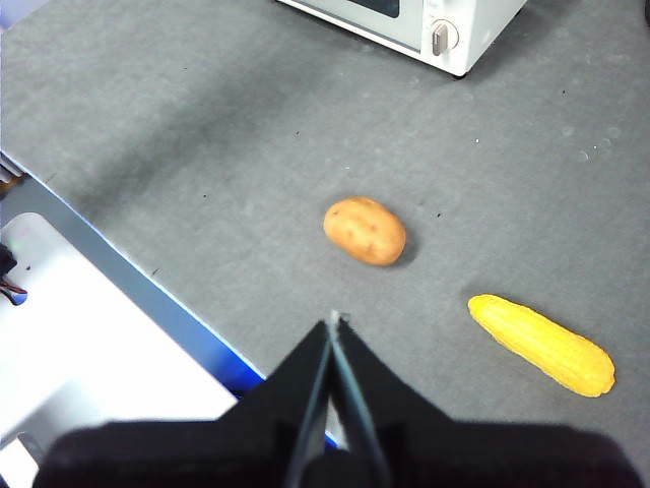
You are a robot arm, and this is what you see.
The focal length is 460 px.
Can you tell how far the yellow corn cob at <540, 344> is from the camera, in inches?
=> Maybe 15.8 in.
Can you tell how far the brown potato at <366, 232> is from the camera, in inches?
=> Maybe 18.1 in.
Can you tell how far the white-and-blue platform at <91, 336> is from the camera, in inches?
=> Maybe 19.3 in.
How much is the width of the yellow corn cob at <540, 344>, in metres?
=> About 0.043 m across.
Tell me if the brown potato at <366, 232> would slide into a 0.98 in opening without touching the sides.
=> Nope
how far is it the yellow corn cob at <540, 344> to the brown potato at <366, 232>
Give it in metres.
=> They're about 0.187 m apart.
